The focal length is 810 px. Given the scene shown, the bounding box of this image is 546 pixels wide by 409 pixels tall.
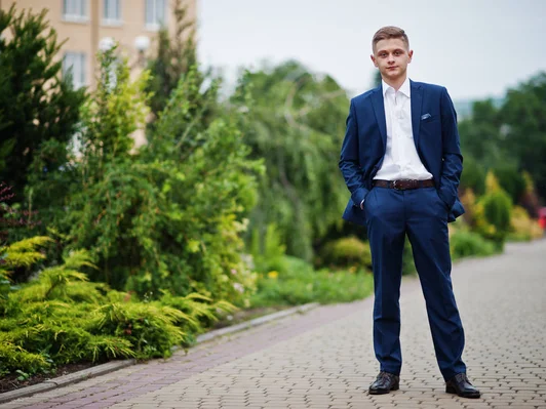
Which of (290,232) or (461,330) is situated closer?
(461,330)

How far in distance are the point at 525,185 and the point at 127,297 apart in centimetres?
4985

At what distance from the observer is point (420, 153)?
5.19 meters

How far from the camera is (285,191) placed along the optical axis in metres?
15.6

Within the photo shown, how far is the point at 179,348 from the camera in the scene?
7533mm

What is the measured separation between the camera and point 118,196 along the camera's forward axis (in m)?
8.07

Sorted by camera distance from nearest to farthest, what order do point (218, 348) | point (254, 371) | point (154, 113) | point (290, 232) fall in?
1. point (254, 371)
2. point (218, 348)
3. point (154, 113)
4. point (290, 232)

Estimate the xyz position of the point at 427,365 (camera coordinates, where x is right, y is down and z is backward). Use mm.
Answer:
(1223, 1276, -6420)

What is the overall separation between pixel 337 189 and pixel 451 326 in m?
10.9

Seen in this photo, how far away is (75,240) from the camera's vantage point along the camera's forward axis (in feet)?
27.2

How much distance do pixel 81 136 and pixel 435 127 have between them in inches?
184

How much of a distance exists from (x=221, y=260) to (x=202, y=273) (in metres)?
0.37

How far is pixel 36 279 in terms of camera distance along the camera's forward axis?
25.4 ft

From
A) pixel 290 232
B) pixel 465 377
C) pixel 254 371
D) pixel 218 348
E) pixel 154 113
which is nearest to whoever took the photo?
pixel 465 377

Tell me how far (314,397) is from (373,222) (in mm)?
1191

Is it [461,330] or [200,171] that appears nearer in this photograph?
[461,330]

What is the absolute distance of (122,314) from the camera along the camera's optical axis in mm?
6869

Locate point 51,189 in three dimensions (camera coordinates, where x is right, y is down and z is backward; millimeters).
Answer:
(-2334, -162, -8529)

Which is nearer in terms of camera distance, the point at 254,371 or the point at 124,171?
the point at 254,371

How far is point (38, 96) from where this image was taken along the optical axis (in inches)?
346

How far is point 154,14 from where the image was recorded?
120 ft

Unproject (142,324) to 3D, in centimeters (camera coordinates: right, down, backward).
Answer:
(-112, 103, -695)

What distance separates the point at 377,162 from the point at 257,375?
199 cm
